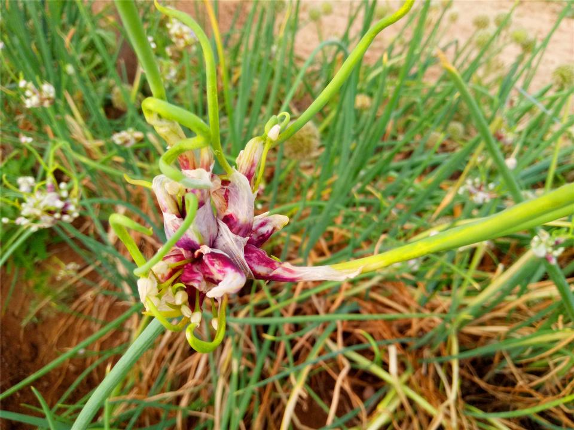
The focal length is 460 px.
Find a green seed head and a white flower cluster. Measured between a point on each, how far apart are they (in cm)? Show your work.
Green seed head: at (302, 143), depth: about 39.9 cm
White flower cluster: at (165, 297), depth: about 14.2 cm
Offset in the image plane: about 10.1 cm
Depth offset = 39.9 - 14.2 = 25.7 cm
Total distance = sqrt(offset in the image plane^2 + depth offset^2) = sqrt(10.1^2 + 25.7^2) = 27.6 cm
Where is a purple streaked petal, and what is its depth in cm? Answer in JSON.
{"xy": [290, 270], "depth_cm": 15.0}
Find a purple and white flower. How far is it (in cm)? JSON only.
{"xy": [221, 234], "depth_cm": 14.7}
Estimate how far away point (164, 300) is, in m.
0.142
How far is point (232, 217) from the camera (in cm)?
14.7
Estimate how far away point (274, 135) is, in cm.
14.7
